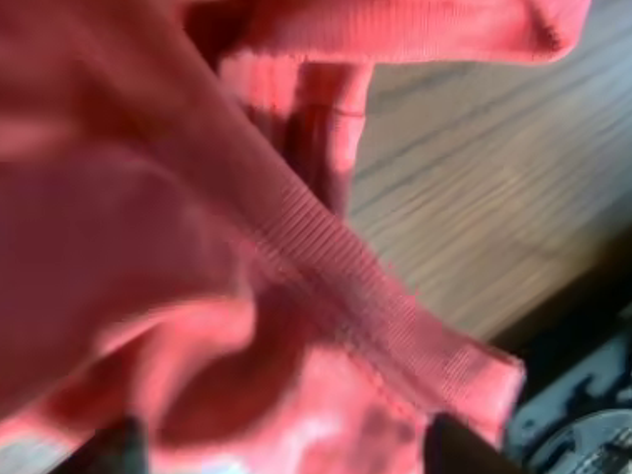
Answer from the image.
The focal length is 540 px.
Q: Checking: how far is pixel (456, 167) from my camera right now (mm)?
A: approx. 206 mm
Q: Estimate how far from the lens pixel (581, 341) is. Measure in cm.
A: approx. 25.6 cm
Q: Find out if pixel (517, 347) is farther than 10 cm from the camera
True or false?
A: true
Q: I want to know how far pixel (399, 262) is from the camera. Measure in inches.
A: approx. 8.2 in
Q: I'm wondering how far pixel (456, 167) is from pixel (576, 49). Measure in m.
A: approx. 0.066 m
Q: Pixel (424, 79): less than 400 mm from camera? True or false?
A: true
